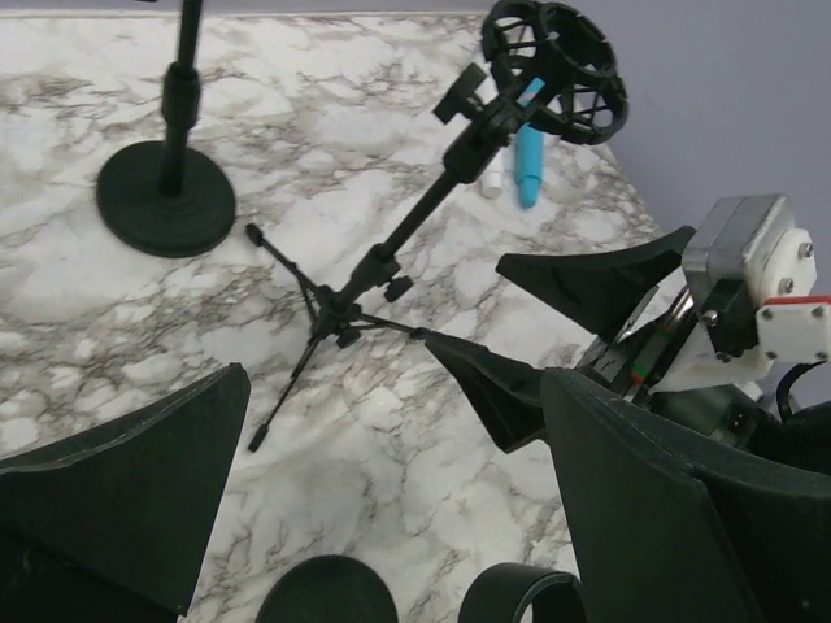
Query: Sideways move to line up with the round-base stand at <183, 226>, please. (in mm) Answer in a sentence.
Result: Measured left/right from the fingertips, the round-base stand at <183, 226> sits 189 mm left.
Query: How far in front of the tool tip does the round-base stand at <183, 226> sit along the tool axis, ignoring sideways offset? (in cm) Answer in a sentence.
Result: Only counting the approach direction, the round-base stand at <183, 226> is forward of the fingertip plane by 24.7 cm.
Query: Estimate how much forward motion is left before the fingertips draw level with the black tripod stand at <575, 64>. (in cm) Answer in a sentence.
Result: Measured along the approach axis, the fingertips are short of the black tripod stand at <575, 64> by 17.8 cm.
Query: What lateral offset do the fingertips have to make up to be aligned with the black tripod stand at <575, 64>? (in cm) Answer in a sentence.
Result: Relative to the jaws, the side-to-side position of the black tripod stand at <575, 64> is 8.5 cm right.
